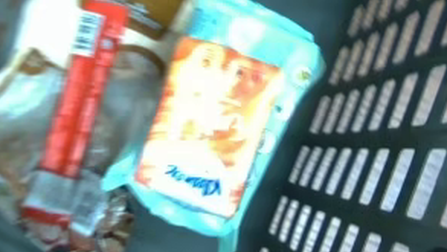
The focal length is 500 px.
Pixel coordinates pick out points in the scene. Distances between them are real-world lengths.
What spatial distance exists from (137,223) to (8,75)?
0.479 ft

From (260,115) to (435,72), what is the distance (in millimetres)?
75

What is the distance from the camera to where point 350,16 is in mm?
367

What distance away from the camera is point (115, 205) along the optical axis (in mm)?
336

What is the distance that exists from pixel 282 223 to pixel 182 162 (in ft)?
0.386

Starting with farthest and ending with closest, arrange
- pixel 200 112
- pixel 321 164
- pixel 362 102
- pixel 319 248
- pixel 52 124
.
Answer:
pixel 52 124, pixel 321 164, pixel 362 102, pixel 319 248, pixel 200 112

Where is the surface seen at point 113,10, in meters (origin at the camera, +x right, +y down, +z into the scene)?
(-0.079, -0.083, 0.344)

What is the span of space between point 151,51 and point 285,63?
125 millimetres

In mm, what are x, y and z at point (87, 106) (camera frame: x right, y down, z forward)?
(-94, -14, 331)

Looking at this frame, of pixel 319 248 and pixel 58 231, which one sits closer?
pixel 319 248

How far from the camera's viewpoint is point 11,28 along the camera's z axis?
1.151 ft

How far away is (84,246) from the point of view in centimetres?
33.3

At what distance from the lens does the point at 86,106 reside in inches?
13.04

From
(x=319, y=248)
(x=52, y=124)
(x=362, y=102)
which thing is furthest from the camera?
(x=52, y=124)

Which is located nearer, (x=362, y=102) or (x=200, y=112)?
(x=200, y=112)

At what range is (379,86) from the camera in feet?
0.890

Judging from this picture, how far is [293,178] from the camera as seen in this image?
13.78 inches

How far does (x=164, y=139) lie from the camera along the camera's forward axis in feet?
0.786

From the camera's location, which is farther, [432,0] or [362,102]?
[362,102]

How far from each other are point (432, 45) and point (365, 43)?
9.1cm

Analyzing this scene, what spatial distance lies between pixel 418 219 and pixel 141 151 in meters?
0.125

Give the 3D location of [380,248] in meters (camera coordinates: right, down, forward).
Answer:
(0.059, 0.046, 0.203)

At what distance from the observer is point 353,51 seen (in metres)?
0.337
